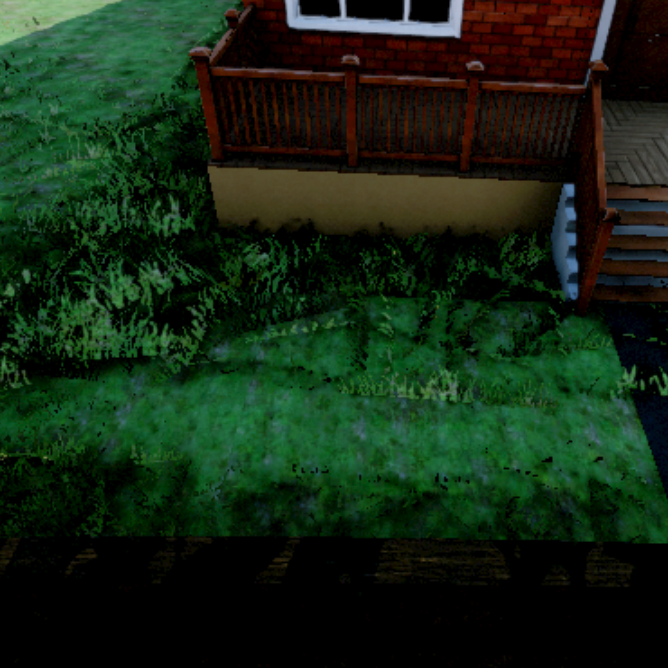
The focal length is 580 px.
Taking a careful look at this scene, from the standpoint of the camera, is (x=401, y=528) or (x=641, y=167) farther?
(x=641, y=167)

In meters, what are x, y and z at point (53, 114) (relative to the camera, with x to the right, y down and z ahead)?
(-3.75, -3.02, 8.17)

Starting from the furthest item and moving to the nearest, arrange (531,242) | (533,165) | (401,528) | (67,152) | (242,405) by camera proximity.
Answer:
1. (67,152)
2. (531,242)
3. (533,165)
4. (242,405)
5. (401,528)

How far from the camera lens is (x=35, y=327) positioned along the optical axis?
5.54m

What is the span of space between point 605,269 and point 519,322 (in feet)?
3.30

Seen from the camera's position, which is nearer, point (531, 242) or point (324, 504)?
point (324, 504)

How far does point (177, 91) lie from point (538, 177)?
19.4 ft

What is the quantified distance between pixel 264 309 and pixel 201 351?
25.0 inches

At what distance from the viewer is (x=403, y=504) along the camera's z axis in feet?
13.3

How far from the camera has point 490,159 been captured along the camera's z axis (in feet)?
17.4

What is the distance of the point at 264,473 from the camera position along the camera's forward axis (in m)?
4.30

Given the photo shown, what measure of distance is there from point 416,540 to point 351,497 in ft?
9.13

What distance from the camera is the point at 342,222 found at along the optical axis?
5.99 metres

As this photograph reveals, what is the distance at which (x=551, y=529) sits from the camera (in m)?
3.86

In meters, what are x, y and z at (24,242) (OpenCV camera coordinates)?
(-3.00, -0.95, 6.23)

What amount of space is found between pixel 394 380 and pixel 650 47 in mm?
5153

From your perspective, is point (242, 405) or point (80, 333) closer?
point (242, 405)

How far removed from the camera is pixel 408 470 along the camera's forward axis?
4.22m

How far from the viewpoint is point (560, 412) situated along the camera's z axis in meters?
4.42

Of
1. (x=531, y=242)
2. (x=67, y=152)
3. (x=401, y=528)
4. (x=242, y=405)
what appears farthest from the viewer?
(x=67, y=152)

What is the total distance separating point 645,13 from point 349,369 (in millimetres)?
5319

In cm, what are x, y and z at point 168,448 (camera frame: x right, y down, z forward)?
(-112, 77, 453)

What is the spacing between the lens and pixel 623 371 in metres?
4.63
